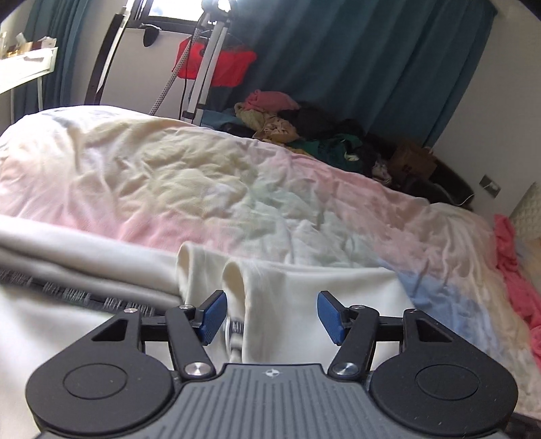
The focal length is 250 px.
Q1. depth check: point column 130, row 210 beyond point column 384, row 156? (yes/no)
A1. no

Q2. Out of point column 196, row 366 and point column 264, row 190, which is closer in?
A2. point column 196, row 366

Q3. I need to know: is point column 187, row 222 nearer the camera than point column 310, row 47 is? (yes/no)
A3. yes

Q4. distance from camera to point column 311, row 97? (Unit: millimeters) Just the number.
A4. 1440

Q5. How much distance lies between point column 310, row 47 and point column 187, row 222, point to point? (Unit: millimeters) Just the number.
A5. 1474

